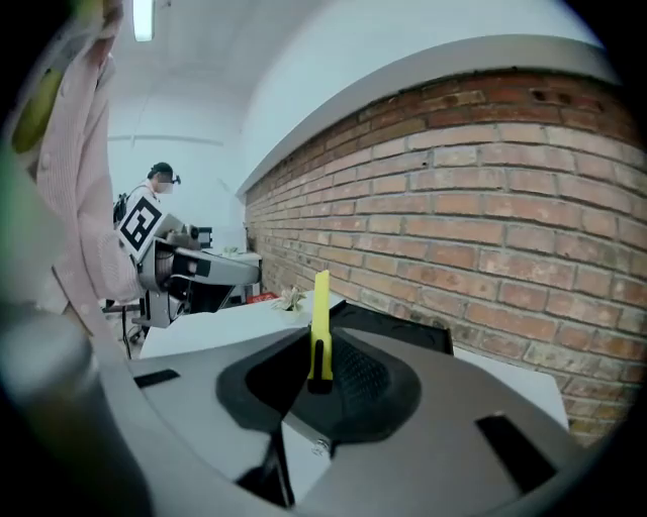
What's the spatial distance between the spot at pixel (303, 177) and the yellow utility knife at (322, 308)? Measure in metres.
0.767 m
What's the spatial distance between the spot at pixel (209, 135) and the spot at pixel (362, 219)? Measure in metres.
2.222 m
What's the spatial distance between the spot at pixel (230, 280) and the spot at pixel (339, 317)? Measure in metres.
0.221 m
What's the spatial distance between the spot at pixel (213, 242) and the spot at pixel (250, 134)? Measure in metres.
1.077 m
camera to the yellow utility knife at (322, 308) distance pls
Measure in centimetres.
11.9 cm
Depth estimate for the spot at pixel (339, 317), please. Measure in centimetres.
30.2 cm
